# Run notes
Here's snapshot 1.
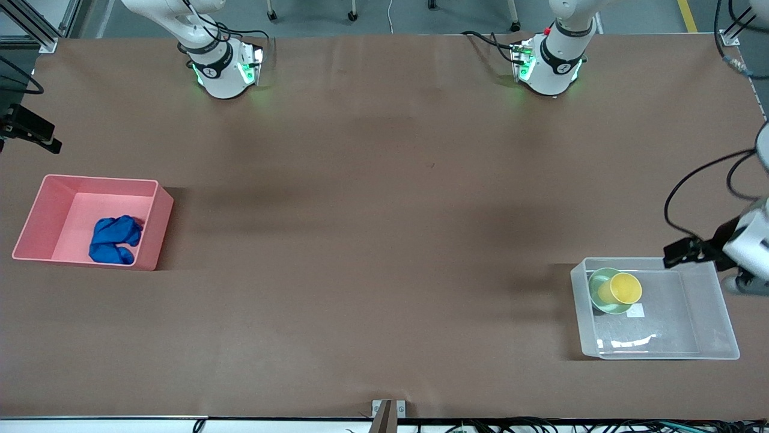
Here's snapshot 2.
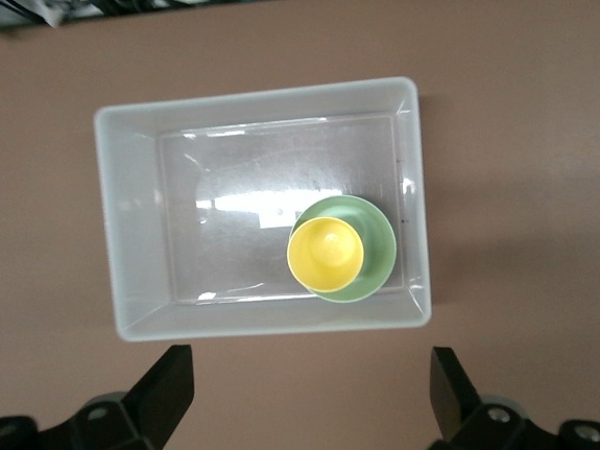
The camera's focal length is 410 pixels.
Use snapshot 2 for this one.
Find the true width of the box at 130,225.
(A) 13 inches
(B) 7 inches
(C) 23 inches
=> (A)
